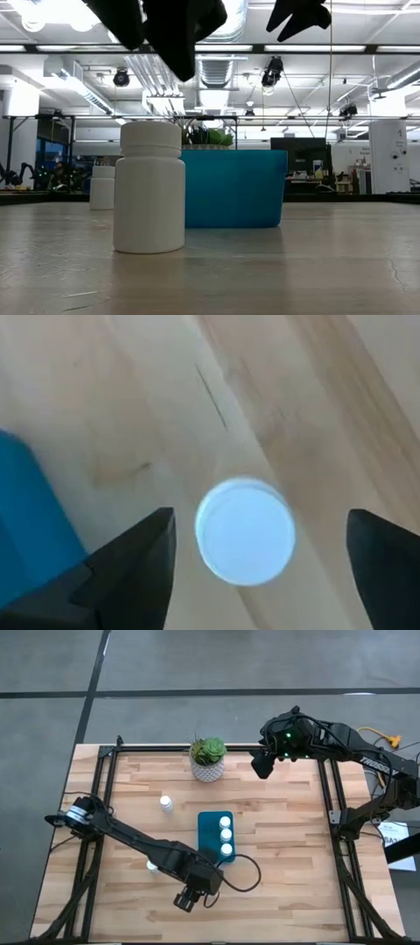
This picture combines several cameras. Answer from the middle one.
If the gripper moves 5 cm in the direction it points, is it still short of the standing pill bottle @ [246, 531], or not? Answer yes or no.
no
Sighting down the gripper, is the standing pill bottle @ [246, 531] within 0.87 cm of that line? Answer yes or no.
no
